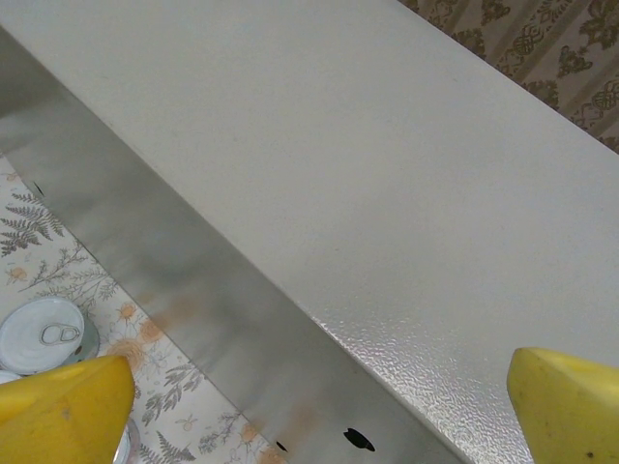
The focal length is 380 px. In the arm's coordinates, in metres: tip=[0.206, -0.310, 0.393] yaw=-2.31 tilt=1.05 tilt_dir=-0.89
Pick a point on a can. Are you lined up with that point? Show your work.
Can: pixel (45, 335)
Spot straight below the gripper: (232, 452)
Gap right in the image ≈ -0.192 m
Gap up in the image ≈ 0.093 m
Image right, in the arm's axes = (cos(yaw), sin(yaw)) = (cos(-2.31), sin(-2.31)) = (-0.674, -0.739)
Image up, in the arm's axes = (-sin(yaw), cos(yaw)) = (0.739, -0.674)
Move = gap right × image right + gap up × image up = -0.192 × (-0.674, -0.739) + 0.093 × (0.739, -0.674) = (0.198, 0.079) m
Goal = tip + move = (0.206, -0.310) + (0.198, 0.079) = (0.404, -0.231) m
Length of the move = √(0.198² + 0.079²) = 0.213 m
Lined up (within 0.02 m)? 0.213 ≥ 0.02, so no
